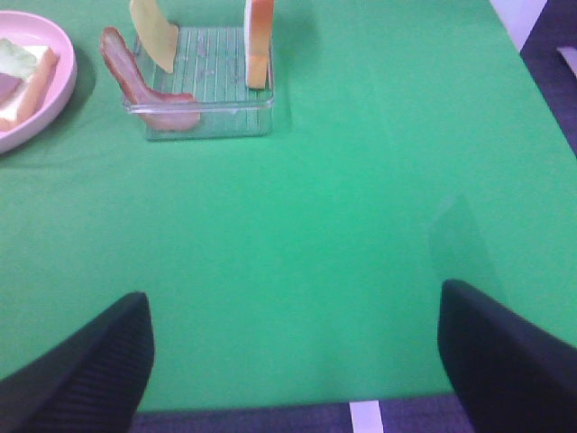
is the food tray at 203,108 more right than the gripper fingers
Write 1 for yes and 0 for no. 0
I need the approach-axis distance from the fingertips to the food tray at 203,108. In centimeters, please. Reply in plain English. The axial distance from the jaws to the food tray at 203,108 is 30.0 cm.
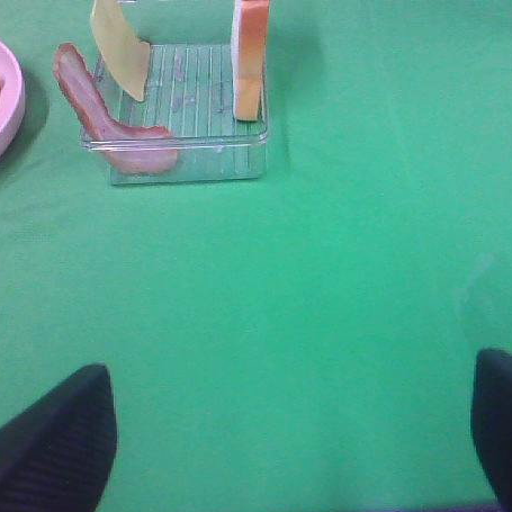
is the cheese slice at 118,51 more right than the gripper fingers
Write 1 for yes and 0 for no. 0
I need the approach-axis distance from the fingertips to the upright bread slice at 249,57. In centimeters, please. Reply in plain English. The axial distance from the jaws to the upright bread slice at 249,57 is 34.0 cm.
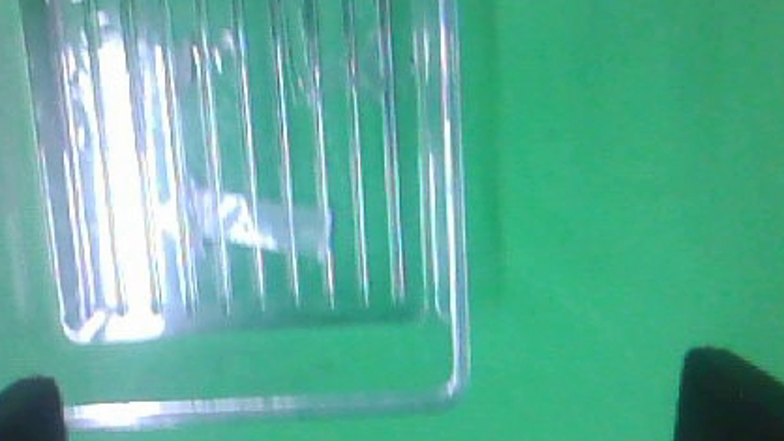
is the ribbed tray at 205,91 more right than the gripper fingers
Write 1 for yes and 0 for no. 0
I need the approach-axis distance from the fingertips to the ribbed tray at 205,91. In centimeters, please. Reply in plain English. The axial distance from the jaws to the ribbed tray at 205,91 is 18.3 cm.
